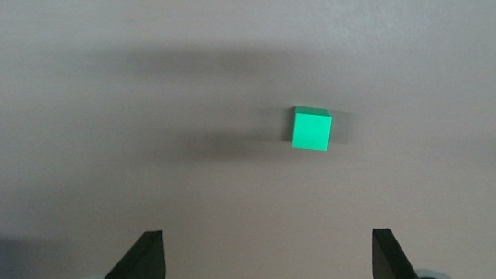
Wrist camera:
The physical width of the green cube comes out to 35 millimeters.
In this image, the depth of the green cube is roughly 345 millimeters.
